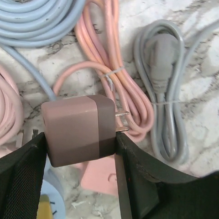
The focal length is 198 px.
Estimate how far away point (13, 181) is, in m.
0.080
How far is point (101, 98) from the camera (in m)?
0.137
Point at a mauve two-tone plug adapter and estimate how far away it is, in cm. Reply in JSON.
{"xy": [78, 128], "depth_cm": 12.9}
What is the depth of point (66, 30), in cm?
17.4
